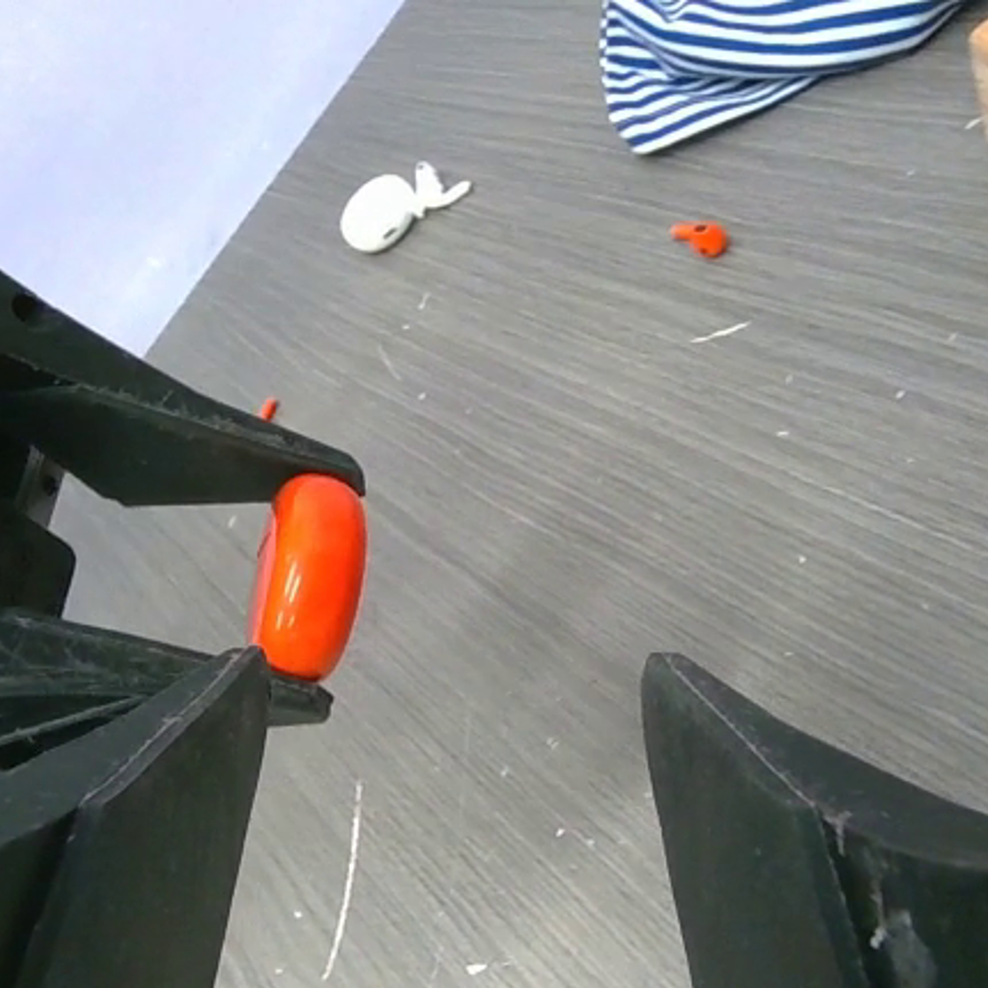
Right now, the striped cloth located at <736, 51> is 14.7 inches from the gripper tips.
From the fingertips, the distance to the small white earbud located at <382, 214> comes to 17.6 inches.
